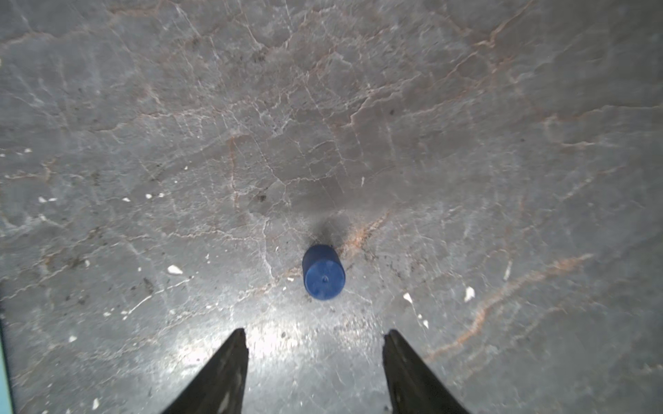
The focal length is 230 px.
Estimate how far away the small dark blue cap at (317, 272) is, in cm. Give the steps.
True size: about 2.4 cm
Opposite edges: (303, 274), (344, 270)
Size in the image = sqrt((344 - 303)^2 + (274 - 270)^2) = 41 px
Depth = focal length * true size / size in the image = 230 * 2.4 / 41 = 13.5 cm
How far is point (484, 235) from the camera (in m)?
0.168
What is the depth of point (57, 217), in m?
0.142
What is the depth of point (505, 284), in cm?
17.4
